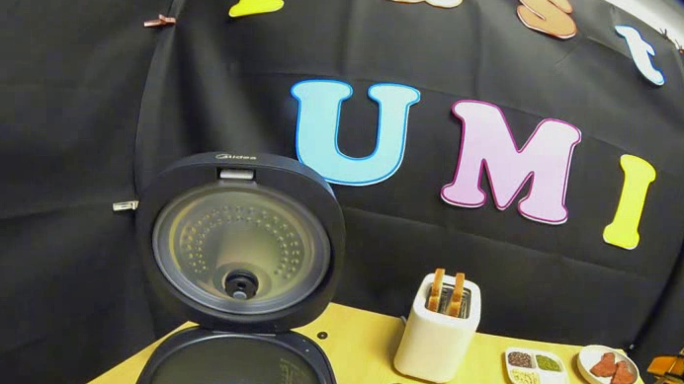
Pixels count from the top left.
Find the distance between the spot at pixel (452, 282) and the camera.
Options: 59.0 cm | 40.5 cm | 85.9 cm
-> 59.0 cm
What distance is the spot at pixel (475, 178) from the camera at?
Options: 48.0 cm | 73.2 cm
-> 73.2 cm
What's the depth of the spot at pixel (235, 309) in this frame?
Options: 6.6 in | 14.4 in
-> 14.4 in
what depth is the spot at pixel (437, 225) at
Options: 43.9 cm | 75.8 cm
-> 75.8 cm
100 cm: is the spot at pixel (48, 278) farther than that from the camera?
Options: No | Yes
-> No
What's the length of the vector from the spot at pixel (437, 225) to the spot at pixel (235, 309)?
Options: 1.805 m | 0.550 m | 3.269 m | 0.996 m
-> 0.550 m
